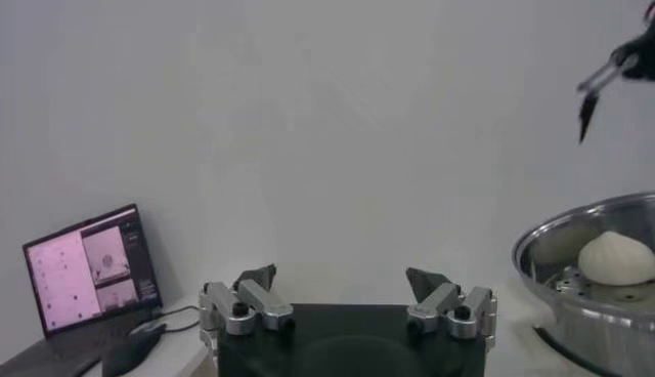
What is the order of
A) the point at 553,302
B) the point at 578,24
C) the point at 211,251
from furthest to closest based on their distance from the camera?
the point at 211,251 > the point at 578,24 > the point at 553,302

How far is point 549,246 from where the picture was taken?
1.517 feet

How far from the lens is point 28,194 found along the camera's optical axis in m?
0.916

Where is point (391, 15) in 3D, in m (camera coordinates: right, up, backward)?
(0.127, 0.352, -0.666)

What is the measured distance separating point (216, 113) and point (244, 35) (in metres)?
0.181

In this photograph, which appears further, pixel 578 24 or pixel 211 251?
pixel 211 251

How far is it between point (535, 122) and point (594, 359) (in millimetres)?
472

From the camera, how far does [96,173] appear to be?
0.862 metres

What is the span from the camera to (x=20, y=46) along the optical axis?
0.869m

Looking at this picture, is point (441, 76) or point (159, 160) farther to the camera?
point (159, 160)

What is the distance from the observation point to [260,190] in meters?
0.770

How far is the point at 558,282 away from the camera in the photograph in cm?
45.0

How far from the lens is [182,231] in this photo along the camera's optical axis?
2.702 feet

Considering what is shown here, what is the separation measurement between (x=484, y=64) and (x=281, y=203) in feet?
1.636

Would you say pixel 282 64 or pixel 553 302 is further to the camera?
pixel 282 64

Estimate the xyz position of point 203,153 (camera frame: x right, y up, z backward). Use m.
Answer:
(-0.292, 0.096, -0.792)

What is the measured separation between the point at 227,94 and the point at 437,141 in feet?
1.543

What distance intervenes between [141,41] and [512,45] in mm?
808

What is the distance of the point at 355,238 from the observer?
735mm

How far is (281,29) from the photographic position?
0.717 meters

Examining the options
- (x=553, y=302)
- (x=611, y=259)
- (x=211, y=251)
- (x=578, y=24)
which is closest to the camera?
(x=553, y=302)

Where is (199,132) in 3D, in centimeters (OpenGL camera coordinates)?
(-30.1, 14.3, -78.8)

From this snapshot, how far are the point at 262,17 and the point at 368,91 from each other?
28.3 cm
